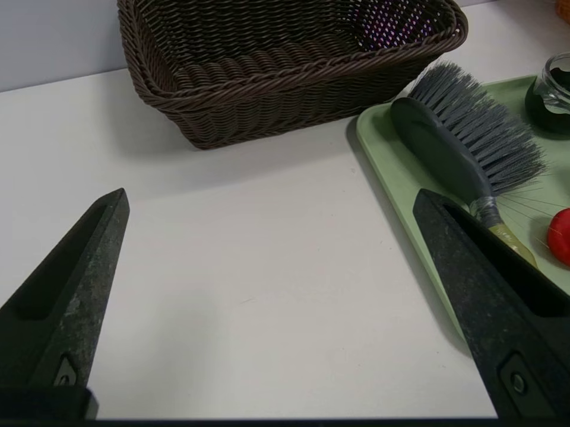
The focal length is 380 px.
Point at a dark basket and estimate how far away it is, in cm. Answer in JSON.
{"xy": [262, 89], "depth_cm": 30.3}
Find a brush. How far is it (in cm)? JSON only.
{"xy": [471, 143], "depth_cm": 32.6}
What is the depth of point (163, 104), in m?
0.304
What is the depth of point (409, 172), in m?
0.365
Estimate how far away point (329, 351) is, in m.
0.285
